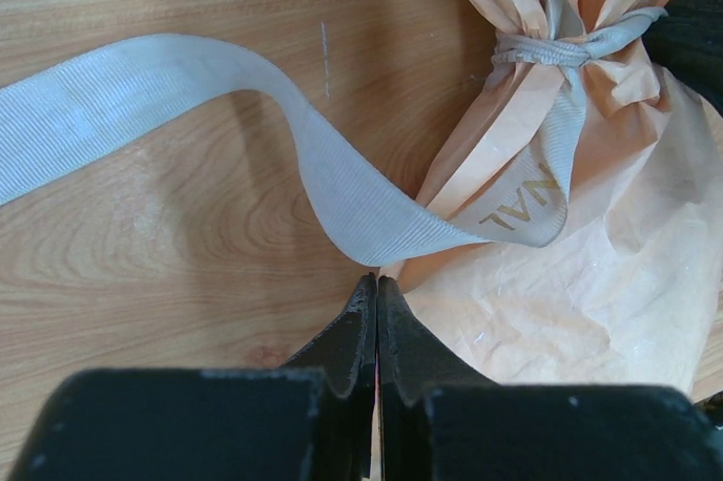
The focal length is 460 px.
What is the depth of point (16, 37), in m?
0.12
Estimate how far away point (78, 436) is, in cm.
3.1
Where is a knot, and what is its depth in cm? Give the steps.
Pixel: (558, 53)
Opposite edges: (492, 58), (644, 32)
Size in pixels = sqrt((644 - 492)^2 + (58 - 32)^2) = 154 px
True size ≈ 4.0 cm
Distance from the camera = focal length * true size / size in pixels = 460 * 4.0 / 154 = 11.9 cm
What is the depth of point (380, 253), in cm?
11.2
